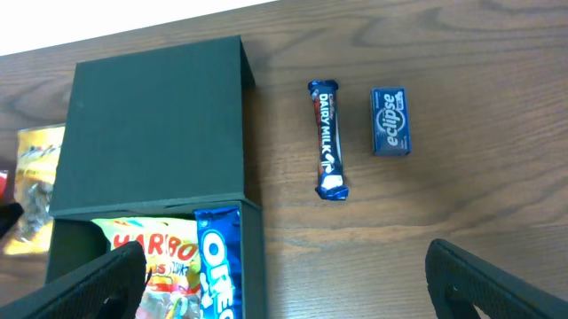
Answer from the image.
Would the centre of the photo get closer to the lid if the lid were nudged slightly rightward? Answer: Yes.
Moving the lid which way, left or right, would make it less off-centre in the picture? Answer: Right.
